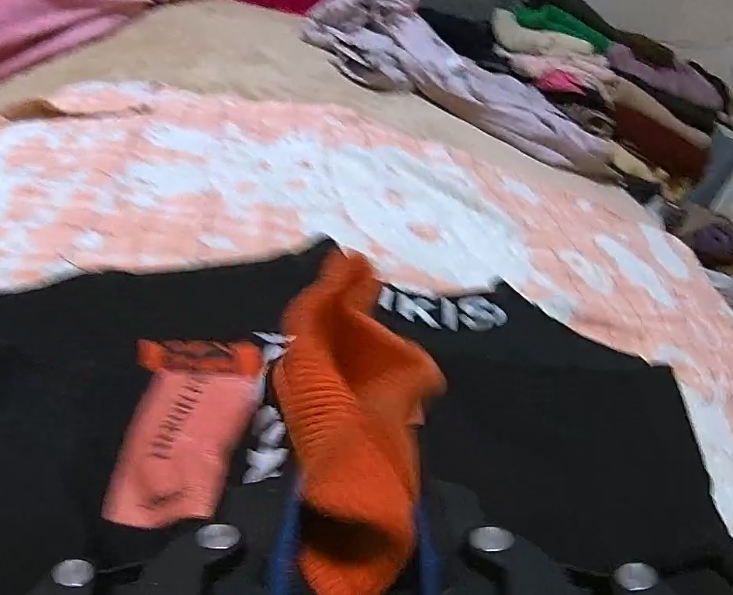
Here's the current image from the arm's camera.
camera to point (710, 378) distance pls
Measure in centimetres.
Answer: 38.7 cm
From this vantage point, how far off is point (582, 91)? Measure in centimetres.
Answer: 145.8 cm
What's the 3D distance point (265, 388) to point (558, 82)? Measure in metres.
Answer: 1.662 m
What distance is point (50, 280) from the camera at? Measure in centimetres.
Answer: 19.8 cm
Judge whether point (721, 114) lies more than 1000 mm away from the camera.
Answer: Yes
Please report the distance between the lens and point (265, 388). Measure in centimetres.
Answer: 18.4 cm
